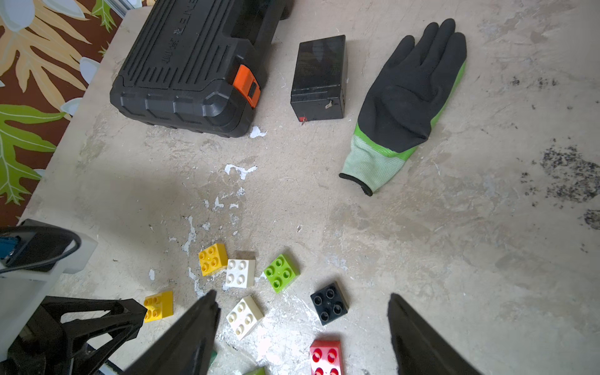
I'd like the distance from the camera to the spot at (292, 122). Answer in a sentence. Seen from the camera, the spot at (292, 122) lies at a depth of 33.9 centimeters.
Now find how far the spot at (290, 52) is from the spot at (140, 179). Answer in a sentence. A string stretched from the spot at (140, 179) to the spot at (290, 52) would measure 36.3 centimeters.
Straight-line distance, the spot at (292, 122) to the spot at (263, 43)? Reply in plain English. Straight-line distance, the spot at (292, 122) to the spot at (263, 43): 12.9 centimeters.
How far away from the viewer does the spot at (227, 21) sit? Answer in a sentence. The distance between the camera and the spot at (227, 21) comes out to 33.5 centimeters.
